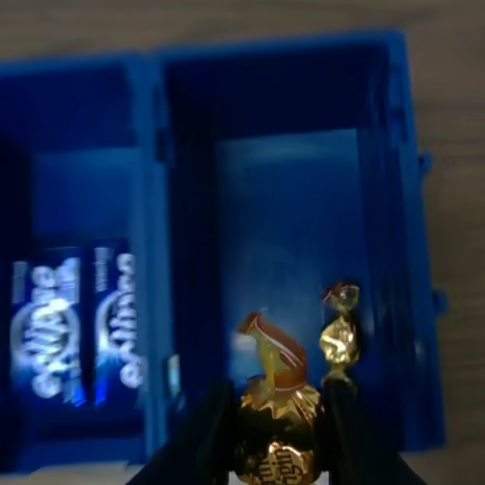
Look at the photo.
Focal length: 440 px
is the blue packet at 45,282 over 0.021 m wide Yes.
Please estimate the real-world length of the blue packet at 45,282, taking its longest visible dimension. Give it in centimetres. 7.5 cm.
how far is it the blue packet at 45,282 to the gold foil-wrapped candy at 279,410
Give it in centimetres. 17.4 cm.
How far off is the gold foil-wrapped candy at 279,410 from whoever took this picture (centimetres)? 8.5 cm.
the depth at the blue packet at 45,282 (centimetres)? 21.3 cm.
